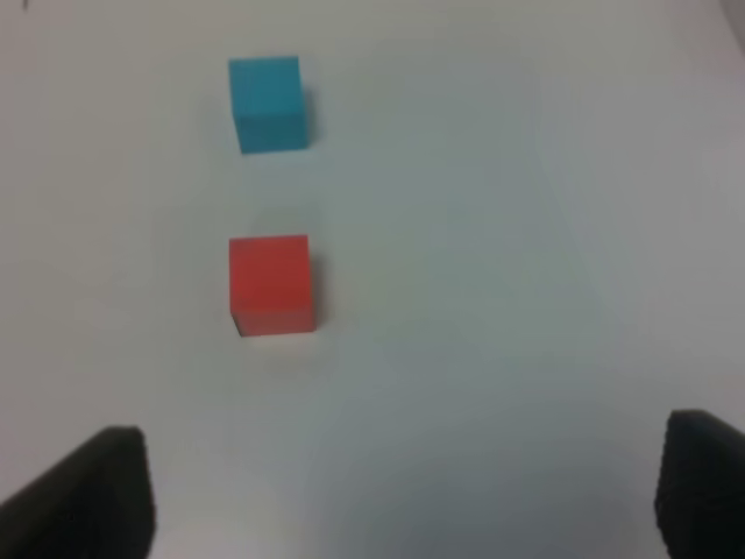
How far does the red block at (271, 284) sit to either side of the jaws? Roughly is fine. 51 mm to the left.
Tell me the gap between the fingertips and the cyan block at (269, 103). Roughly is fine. Approx. 299 mm.
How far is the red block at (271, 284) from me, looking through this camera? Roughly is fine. Approx. 334 mm.
